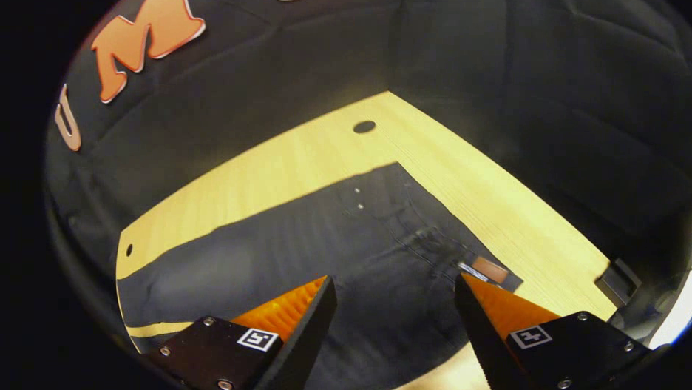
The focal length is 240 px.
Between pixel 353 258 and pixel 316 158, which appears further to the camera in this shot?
pixel 316 158

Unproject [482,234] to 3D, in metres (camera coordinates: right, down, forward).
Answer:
(0.172, 0.060, 0.262)

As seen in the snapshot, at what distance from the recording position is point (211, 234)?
41.6 cm

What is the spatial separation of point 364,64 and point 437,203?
0.443 m

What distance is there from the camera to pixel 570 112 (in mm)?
367

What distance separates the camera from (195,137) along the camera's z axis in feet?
1.697

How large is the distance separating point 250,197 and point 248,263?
0.575ft

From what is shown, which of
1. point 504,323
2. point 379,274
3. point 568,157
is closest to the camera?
point 504,323

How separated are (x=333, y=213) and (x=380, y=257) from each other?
0.111 metres

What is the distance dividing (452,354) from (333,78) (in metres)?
0.637

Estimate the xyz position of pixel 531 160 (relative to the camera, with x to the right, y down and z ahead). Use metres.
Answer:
(0.583, -0.117, 0.575)

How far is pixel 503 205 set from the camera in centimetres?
27.7

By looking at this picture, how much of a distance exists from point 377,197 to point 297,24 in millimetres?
448

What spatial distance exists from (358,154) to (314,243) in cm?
21.9

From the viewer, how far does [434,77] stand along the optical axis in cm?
57.6

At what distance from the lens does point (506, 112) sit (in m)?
0.537

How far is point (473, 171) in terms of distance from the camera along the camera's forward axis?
13.24 inches

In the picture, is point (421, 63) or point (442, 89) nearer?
point (421, 63)

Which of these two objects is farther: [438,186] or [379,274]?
[438,186]

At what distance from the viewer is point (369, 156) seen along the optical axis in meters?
0.436

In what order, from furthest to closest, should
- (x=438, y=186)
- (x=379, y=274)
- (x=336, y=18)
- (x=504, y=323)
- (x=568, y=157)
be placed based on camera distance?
(x=568, y=157)
(x=336, y=18)
(x=438, y=186)
(x=379, y=274)
(x=504, y=323)

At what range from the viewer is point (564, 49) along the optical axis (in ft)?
0.857

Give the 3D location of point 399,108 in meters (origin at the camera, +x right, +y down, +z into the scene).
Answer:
(0.126, -0.242, 0.534)
